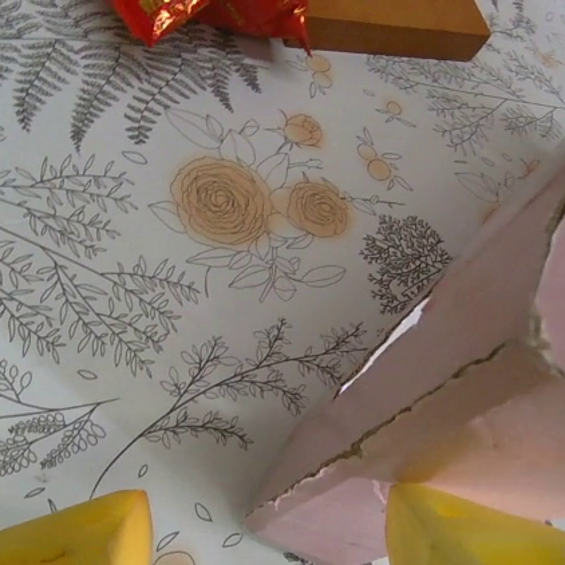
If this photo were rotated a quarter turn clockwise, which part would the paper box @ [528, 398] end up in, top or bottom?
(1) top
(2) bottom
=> 2
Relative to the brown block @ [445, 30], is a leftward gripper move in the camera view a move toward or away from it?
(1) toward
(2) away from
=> 2
